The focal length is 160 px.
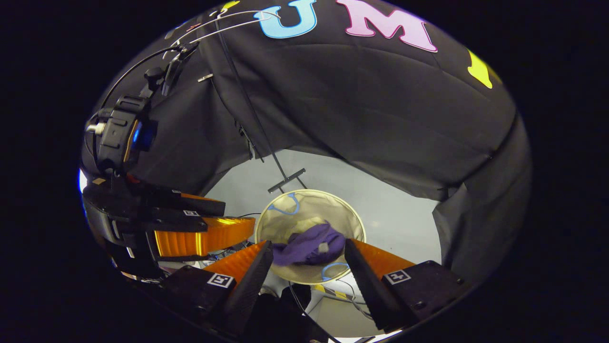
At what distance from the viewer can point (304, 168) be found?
1.047 meters

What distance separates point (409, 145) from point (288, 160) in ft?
2.827

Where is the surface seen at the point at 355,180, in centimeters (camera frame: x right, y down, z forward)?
(33.7, 4.1, 98.7)

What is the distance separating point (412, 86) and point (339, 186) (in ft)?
2.627

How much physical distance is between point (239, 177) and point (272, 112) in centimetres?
70.5

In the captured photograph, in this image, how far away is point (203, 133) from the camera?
937 millimetres

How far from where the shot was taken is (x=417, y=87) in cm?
38.3

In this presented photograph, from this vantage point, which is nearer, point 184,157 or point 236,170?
point 184,157

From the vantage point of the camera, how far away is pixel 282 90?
0.731 metres

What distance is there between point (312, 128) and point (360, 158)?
0.385 meters

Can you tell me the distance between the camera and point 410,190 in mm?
874

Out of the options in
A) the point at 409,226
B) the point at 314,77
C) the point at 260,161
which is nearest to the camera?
the point at 314,77

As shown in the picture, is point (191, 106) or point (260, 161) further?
point (260, 161)

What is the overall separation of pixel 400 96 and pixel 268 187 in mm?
1073

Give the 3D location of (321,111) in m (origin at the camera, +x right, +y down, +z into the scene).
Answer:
(0.090, -0.406, 0.781)

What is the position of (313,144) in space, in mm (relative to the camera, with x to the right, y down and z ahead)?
(60, -250, 1062)

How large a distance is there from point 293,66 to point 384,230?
1.182 m

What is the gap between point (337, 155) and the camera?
109.1 cm

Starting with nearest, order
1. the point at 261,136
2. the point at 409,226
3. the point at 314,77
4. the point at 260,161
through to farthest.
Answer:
the point at 314,77, the point at 409,226, the point at 261,136, the point at 260,161

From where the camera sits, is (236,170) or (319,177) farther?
(236,170)

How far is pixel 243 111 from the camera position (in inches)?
33.79

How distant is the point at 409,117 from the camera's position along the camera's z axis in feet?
1.777

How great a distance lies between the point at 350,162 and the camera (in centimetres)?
102.5
